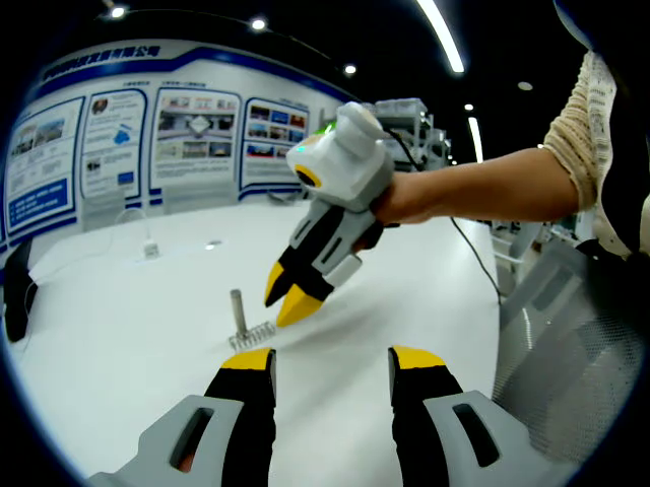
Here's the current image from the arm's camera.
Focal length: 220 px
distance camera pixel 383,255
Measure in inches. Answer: Pixel 383,255 is at a depth of 19.5 inches.
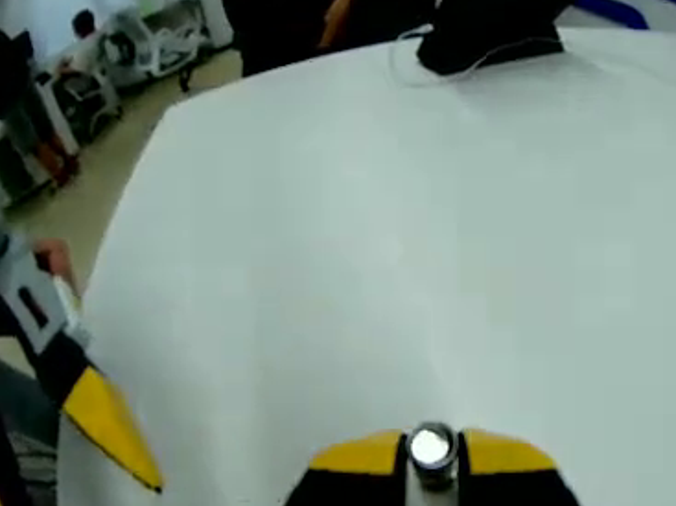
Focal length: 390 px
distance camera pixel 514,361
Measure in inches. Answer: Pixel 514,361 is at a depth of 6.8 inches.
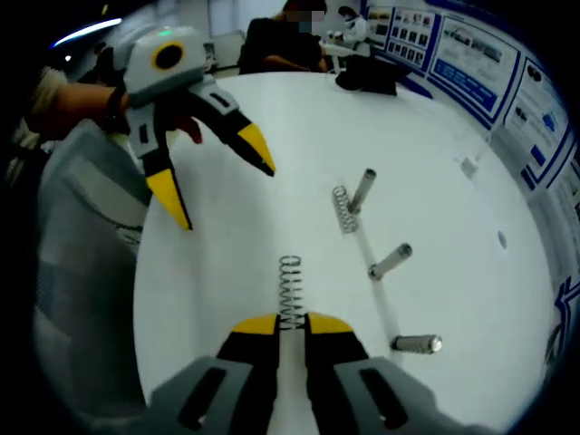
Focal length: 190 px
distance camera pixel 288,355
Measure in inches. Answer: Pixel 288,355 is at a depth of 5.1 inches.
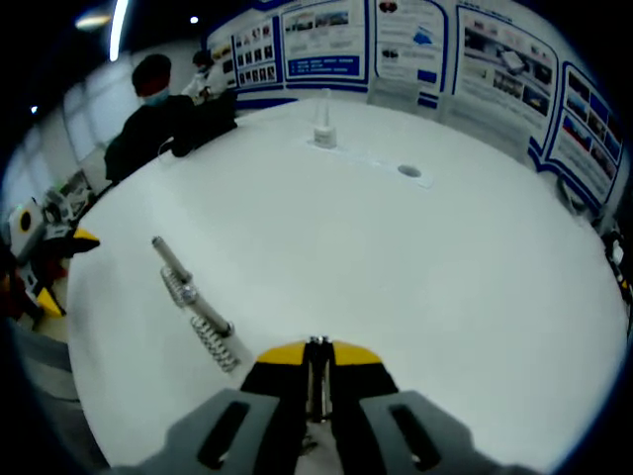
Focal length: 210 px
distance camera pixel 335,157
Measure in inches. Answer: Pixel 335,157 is at a depth of 13.4 inches.
